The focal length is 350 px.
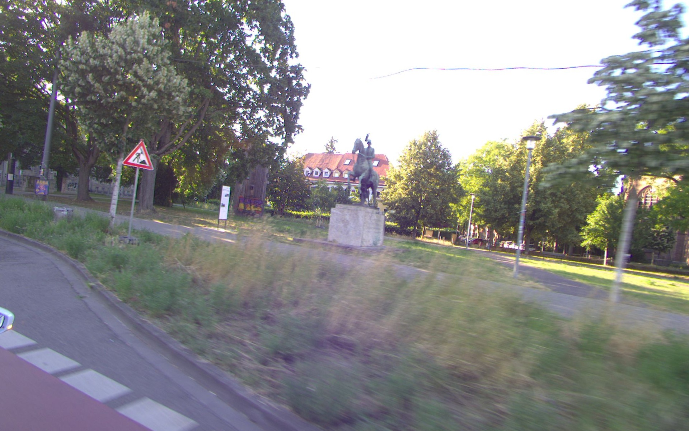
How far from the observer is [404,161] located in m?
39.2

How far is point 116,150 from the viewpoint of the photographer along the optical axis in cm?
1068

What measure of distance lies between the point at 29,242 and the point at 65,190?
3686cm

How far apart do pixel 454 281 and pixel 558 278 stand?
11888 millimetres

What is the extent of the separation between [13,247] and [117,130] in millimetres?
4320

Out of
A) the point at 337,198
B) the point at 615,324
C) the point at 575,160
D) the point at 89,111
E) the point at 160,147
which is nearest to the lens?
the point at 615,324

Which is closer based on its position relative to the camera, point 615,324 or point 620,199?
point 615,324

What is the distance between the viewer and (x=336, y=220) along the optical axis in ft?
52.4

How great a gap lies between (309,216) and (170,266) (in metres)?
49.0

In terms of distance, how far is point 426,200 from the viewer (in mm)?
39273

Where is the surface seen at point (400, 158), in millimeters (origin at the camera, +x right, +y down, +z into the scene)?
(6299, -7384, 41168)

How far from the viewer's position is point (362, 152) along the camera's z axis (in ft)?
53.8

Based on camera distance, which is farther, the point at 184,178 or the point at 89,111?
the point at 184,178

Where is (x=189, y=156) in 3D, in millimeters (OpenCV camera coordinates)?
(-11832, -5007, 26761)

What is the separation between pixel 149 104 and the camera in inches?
408

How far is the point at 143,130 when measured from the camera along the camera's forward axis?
11382 millimetres

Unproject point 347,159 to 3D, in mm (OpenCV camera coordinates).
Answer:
(274, -13104, 73315)

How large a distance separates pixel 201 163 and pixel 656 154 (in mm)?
27817

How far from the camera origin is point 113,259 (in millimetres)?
6612

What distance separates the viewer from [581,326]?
5.27 m

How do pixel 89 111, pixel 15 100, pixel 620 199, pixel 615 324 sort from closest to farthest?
1. pixel 615 324
2. pixel 89 111
3. pixel 15 100
4. pixel 620 199

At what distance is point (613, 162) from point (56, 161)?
1796 inches

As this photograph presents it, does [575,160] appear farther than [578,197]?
No
